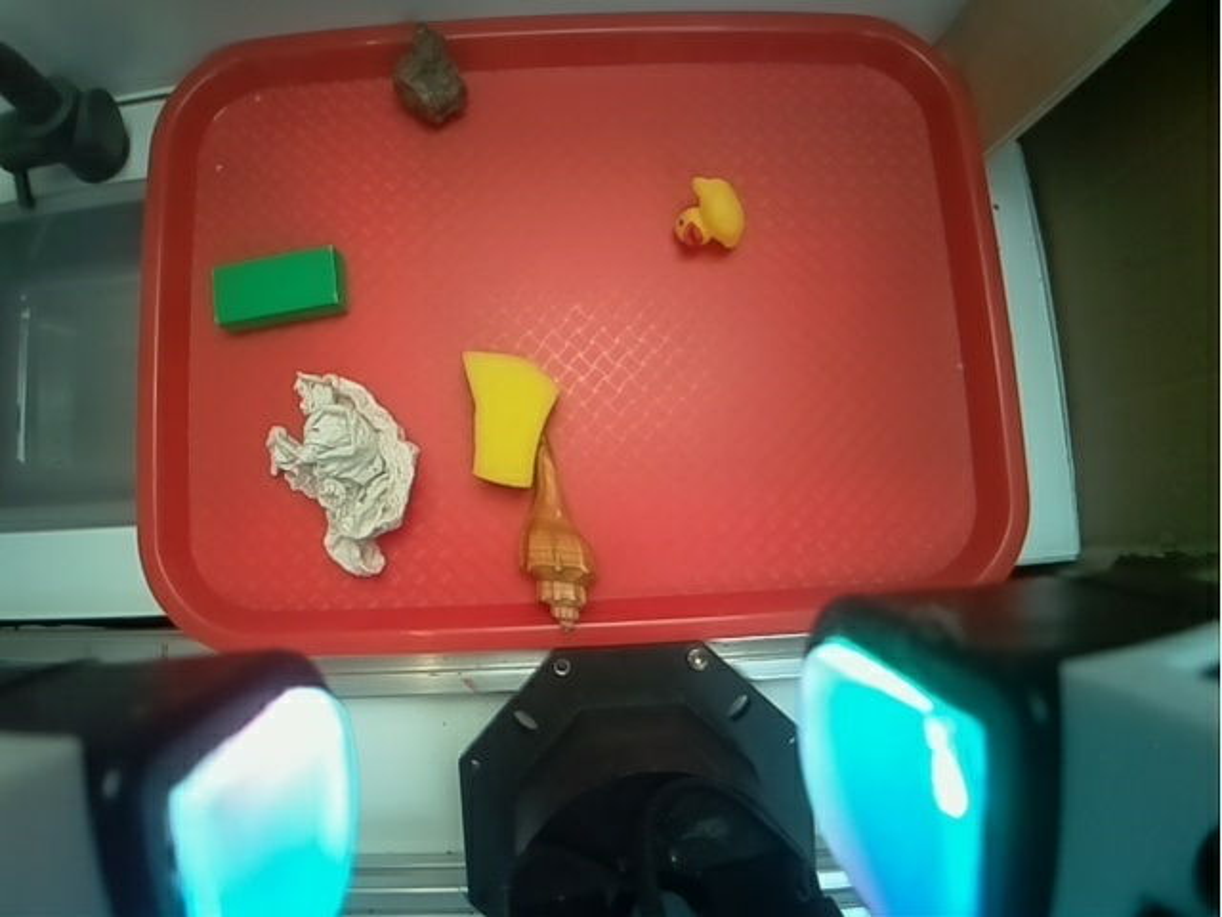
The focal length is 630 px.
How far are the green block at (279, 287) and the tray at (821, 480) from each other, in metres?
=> 0.283 m
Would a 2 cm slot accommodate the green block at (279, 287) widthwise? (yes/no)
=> no
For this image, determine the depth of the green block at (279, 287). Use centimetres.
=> 30.3 cm
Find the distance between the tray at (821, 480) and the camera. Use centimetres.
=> 30.9 cm
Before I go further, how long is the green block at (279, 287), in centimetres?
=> 6.6 cm
